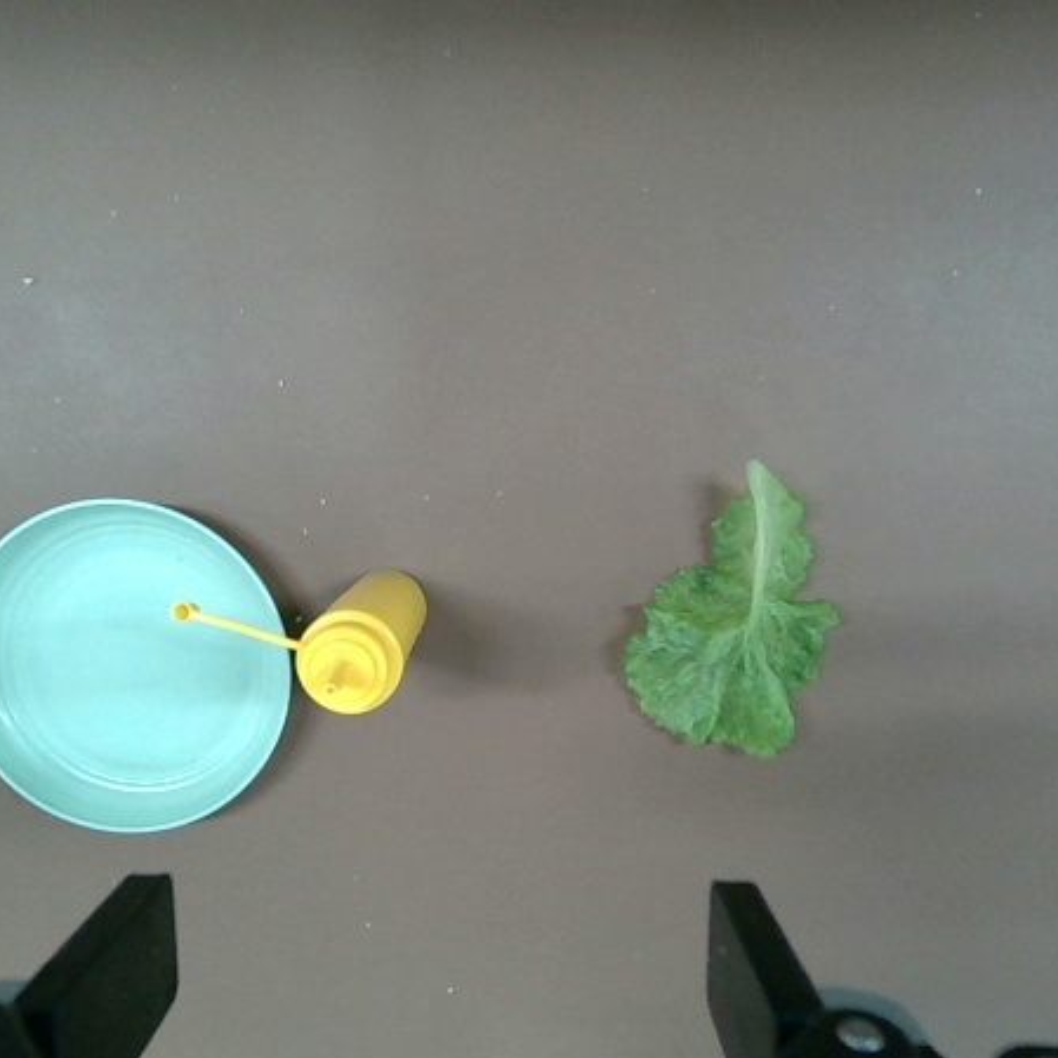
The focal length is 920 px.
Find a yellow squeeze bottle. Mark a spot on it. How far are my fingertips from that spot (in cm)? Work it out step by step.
Where the fingertips would meet: pixel (450, 901), depth ≈ 16.4 cm
Yellow squeeze bottle: pixel (354, 646), depth ≈ 39.5 cm
Forward = object depth − fingertip depth = 39.5 − 16.4 = 23.1 cm
Right of the fingertips ≈ -5.7 cm
Down from the fingertips ≈ -2.6 cm
Total distance = √(forward² + right² + down²) = √(23.1² + (-5.7)² + (-2.6)²) = 23.9 cm
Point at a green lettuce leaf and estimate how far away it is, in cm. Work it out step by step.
Position in the image: (722, 658)
Edge pixels: (685, 740), (802, 506)
Size in pixels = √((802 − 685)² + (740 − 506)²) = 262 px
Actual size ≈ 15.3 cm
Distance = focal length × actual size / size in pixels = 920 × 15.3 / 262 = 53.7 cm
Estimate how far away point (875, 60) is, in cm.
50.3
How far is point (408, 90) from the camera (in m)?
0.506
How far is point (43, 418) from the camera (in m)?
0.531
